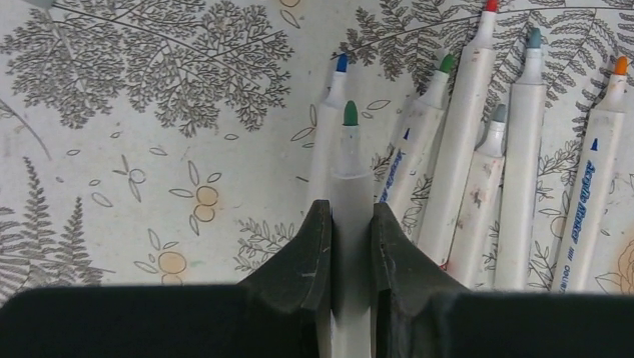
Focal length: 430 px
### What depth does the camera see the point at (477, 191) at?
Approx. 16.2 cm.

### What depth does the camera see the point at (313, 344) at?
Approx. 7.2 cm.

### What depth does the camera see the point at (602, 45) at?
Approx. 15.2 cm.

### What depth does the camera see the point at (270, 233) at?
Approx. 19.1 cm.

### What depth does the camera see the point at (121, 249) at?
Approx. 20.4 cm.

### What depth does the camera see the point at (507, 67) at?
Approx. 15.8 cm.

